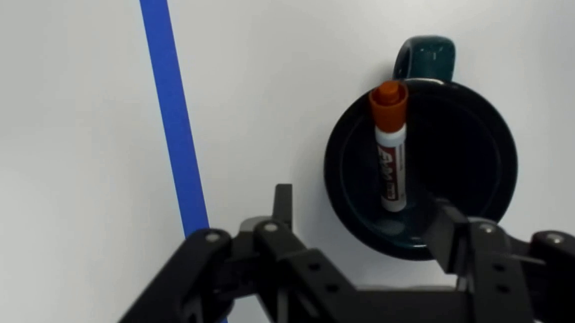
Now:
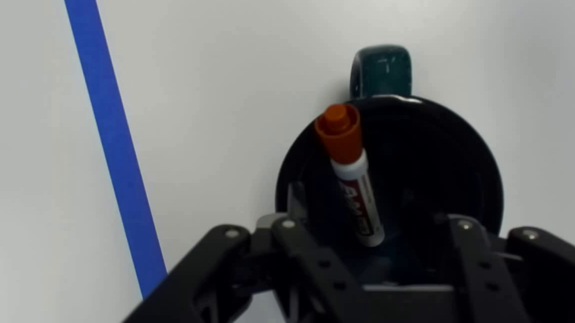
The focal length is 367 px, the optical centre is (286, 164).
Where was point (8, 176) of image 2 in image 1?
[77, 132]
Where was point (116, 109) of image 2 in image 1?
[174, 80]
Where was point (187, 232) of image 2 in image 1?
[229, 191]
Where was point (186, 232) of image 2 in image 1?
[227, 191]
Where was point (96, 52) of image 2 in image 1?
[160, 27]
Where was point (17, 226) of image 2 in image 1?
[83, 175]
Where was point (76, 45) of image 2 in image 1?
[142, 20]
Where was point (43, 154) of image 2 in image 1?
[108, 114]
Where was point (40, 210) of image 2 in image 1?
[103, 163]
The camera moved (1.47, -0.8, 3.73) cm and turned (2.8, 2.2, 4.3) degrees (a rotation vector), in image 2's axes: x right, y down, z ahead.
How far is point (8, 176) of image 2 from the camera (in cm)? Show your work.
Same point in image 1: (77, 132)
Lens distortion: small
With the camera's turn undone = (77, 132) rotated by (-2.8, -2.2, -4.3) degrees = (57, 166)
Shift in x = 57 - 8 = 49 px
Pixels from centre = 57 - 286 = -229 px
Depth = (focal length × move right - pixels from centre × move ahead) / shift = (367 × 1.47 - (-229) × 3.73) / 49 = (539.49 - (-854.17)) / 49 = 1393.66 / 49 = 28.4 cm
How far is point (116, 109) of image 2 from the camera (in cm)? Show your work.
Same point in image 1: (174, 80)
Lens distortion: small
With the camera's turn undone = (174, 80) rotated by (-2.8, -2.2, -4.3) degrees = (154, 107)
Shift in x = 154 - 116 = 38 px
Pixels from centre = 154 - 286 = -132 px
Depth = (focal length × move right - pixels from centre × move ahead) / shift = (367 × 1.47 - (-132) × 3.73) / 38 = (539.49 - (-492.36)) / 38 = 1031.85 / 38 = 27.2 cm
